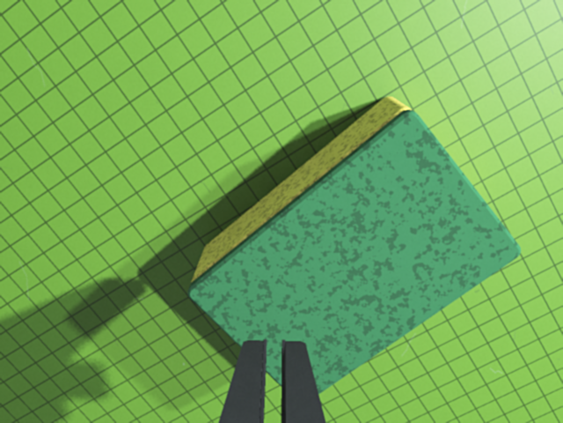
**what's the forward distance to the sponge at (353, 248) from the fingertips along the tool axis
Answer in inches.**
1.7 inches.

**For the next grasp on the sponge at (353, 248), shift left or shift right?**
Right.

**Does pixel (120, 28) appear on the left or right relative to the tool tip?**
Left.

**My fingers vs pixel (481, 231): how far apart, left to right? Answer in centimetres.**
Right by 6.5 centimetres.

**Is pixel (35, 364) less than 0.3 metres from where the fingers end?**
Yep.

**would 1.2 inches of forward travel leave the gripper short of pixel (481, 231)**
Yep.

